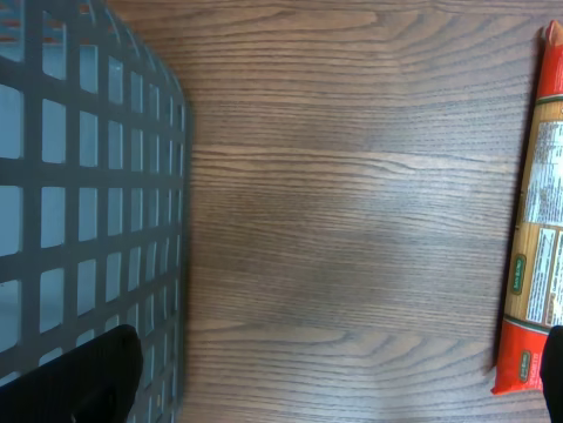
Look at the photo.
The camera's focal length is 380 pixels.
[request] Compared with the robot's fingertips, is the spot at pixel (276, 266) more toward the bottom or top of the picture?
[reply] top
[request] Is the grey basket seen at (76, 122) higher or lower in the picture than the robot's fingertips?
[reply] higher
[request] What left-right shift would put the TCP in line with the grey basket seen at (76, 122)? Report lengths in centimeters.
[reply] 13 cm left
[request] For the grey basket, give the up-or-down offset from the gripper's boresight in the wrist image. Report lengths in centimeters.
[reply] 3 cm up
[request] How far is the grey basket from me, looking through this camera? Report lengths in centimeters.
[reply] 19 cm
